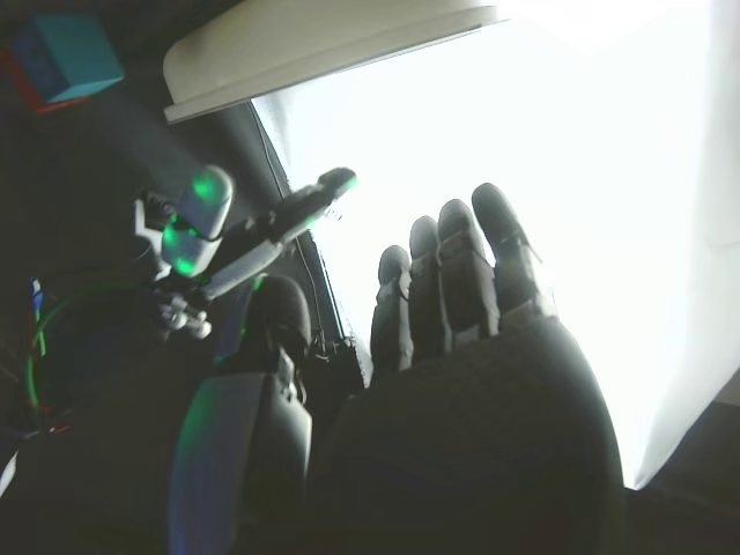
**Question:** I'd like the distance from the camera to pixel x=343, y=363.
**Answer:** 592 mm

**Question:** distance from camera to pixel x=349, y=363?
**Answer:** 593 mm

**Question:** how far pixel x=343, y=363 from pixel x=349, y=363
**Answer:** 9 mm

